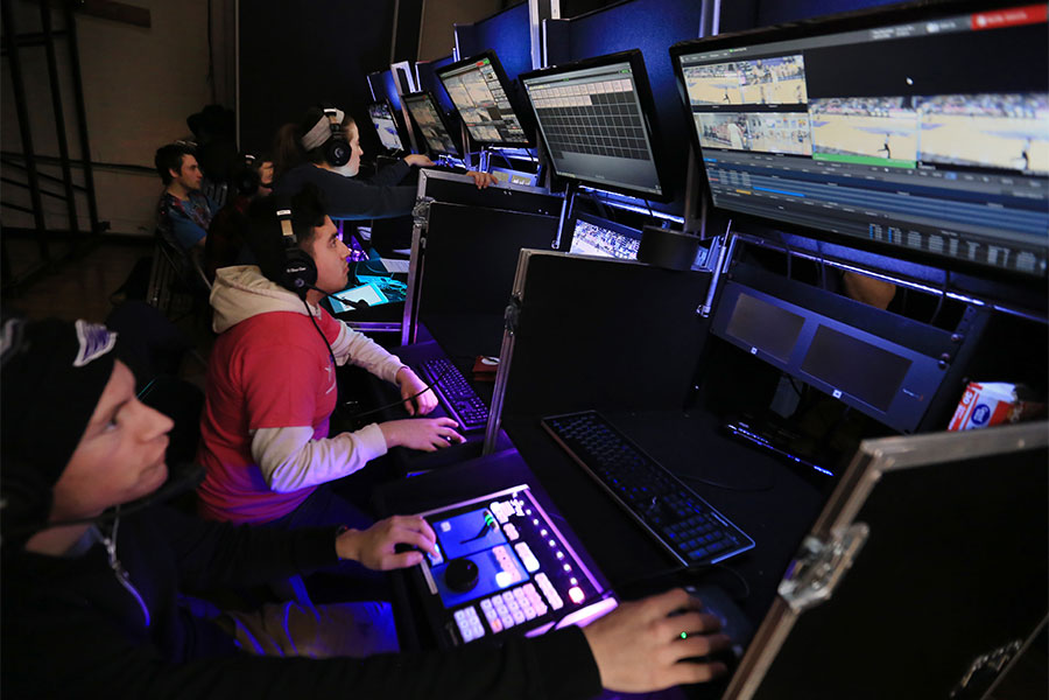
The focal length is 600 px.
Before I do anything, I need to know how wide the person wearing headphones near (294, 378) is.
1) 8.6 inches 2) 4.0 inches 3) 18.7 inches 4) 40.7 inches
3) 18.7 inches

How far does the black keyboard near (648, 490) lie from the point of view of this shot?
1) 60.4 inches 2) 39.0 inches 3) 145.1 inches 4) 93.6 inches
2) 39.0 inches

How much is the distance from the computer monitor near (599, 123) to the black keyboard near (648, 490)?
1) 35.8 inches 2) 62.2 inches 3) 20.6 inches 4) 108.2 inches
1) 35.8 inches

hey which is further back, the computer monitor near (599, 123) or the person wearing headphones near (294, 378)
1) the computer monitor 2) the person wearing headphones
1) the computer monitor

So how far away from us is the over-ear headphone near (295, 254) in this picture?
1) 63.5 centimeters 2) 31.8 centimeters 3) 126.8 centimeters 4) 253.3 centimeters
3) 126.8 centimeters

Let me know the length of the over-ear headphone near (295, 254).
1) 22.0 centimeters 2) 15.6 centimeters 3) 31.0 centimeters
1) 22.0 centimeters

